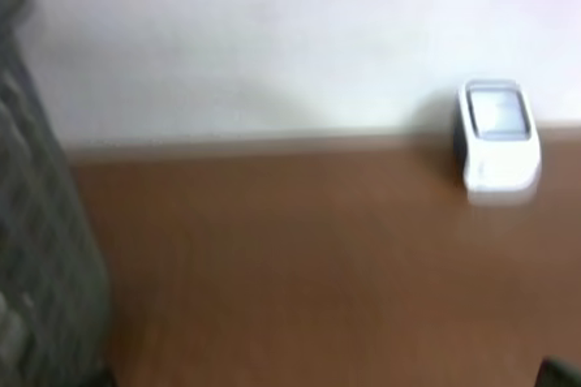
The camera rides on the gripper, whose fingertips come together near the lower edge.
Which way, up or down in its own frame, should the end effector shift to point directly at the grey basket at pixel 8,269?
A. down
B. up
A.
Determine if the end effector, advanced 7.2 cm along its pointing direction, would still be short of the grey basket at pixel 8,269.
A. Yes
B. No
A.
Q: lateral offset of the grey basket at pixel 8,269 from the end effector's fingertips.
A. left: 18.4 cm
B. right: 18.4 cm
A.
